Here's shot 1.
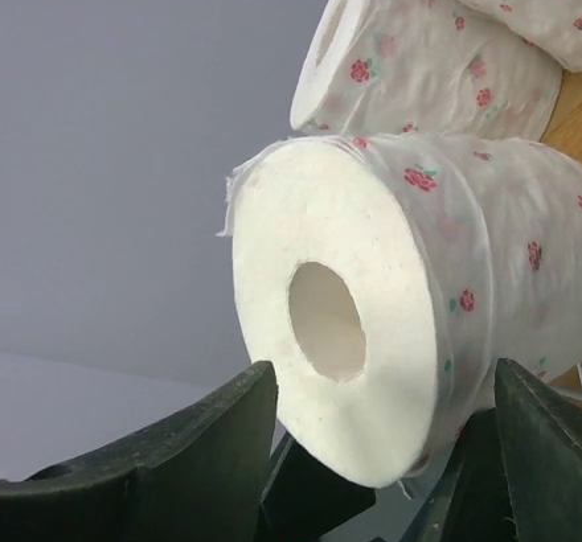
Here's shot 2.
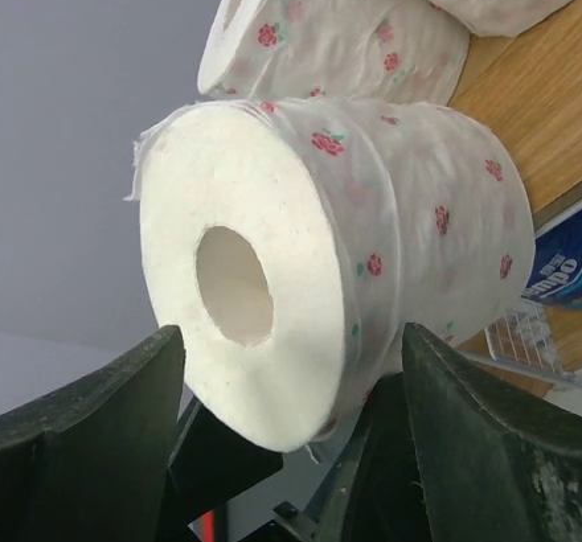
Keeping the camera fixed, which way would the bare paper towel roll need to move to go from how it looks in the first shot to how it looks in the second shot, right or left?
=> left
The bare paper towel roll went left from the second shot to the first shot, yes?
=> no
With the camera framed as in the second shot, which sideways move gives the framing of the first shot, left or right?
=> left
